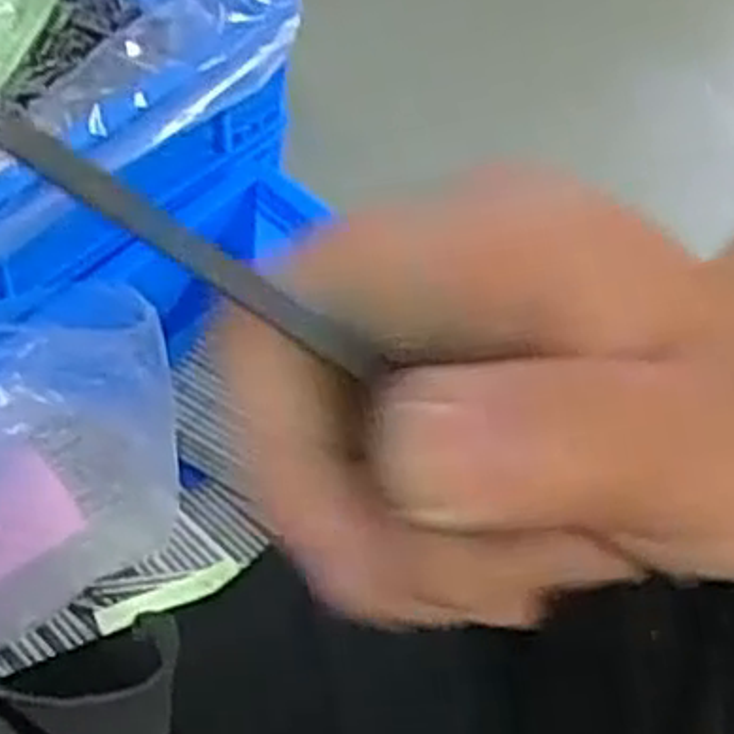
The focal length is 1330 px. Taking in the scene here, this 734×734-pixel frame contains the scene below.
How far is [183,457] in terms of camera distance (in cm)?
86.5

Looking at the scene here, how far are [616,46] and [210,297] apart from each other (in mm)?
1180

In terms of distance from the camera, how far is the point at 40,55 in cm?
88.7

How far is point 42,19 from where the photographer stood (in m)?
0.887

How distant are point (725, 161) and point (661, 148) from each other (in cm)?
9.7

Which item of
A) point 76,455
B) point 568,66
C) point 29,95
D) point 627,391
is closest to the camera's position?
point 627,391

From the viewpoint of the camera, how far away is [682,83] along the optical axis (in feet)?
6.271

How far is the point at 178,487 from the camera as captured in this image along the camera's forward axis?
0.843 m

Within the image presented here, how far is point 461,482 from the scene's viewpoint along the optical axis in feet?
0.498

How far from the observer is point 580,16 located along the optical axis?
195.1 cm

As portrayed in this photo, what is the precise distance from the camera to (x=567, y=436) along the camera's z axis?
0.510 ft

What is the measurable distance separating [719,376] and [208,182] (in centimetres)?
74.9

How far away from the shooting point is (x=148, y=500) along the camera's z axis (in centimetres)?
79.7

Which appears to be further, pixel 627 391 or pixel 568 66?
pixel 568 66

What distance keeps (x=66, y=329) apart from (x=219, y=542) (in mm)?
169

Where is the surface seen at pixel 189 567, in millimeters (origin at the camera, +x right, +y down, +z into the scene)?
(-111, 125, 821)

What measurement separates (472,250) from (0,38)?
2.473 ft

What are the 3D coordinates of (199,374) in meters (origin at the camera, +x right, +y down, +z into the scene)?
(-0.114, 0.005, 0.898)

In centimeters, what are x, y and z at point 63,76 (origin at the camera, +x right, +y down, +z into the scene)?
(-20.2, -19.3, 87.7)

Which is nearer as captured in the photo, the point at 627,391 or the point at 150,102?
the point at 627,391

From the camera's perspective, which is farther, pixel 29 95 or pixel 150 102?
pixel 29 95

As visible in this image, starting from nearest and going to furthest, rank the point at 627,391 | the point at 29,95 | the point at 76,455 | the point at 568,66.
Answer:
the point at 627,391, the point at 76,455, the point at 29,95, the point at 568,66

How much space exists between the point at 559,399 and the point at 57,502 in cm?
64.3
